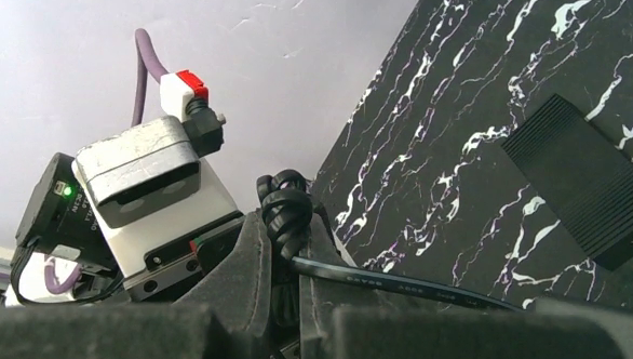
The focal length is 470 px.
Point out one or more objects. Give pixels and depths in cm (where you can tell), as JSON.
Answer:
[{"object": "black cable", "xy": [284, 208]}, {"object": "flat black box", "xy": [592, 178], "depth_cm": 36.6}]

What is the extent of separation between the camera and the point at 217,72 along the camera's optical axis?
0.673 metres

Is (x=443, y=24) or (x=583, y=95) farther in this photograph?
(x=443, y=24)

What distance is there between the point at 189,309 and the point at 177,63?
66.4cm

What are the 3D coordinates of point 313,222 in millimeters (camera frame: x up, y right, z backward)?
(-12, -1, -135)

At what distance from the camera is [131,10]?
59.7 centimetres

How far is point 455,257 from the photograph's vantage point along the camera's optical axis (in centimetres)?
47.9

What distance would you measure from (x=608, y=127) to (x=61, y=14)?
618 millimetres

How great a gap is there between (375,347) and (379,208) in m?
0.573

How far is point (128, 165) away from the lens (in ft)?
0.559

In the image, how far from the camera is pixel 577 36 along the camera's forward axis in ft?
1.465

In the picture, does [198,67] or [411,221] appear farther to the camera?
[198,67]

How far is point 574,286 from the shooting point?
377mm

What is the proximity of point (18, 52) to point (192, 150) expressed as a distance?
0.543 m

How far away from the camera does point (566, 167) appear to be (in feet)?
1.266

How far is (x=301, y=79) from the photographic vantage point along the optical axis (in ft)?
2.357

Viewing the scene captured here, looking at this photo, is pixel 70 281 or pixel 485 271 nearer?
pixel 70 281

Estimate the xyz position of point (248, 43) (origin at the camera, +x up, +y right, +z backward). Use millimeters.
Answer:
(196, -98, -667)
